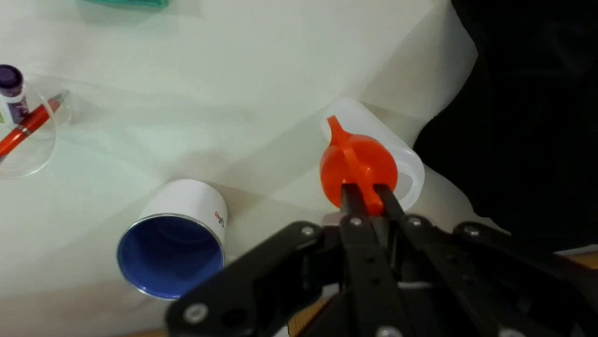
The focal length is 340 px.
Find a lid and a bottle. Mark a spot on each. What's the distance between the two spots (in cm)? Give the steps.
Lid: pixel (339, 164), depth ≈ 18.3 cm
Bottle: pixel (366, 119), depth ≈ 29.5 cm
Gap in the image plane ≈ 5.4 cm
Depth gap = 29.5 - 18.3 = 11.2 cm
Distance = sqrt(gap in the image plane^2 + depth gap^2) = sqrt(5.4^2 + 11.2^2) = 12.4 cm
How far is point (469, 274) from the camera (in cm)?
9.2
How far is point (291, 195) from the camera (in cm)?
41.1
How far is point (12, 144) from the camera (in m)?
0.295
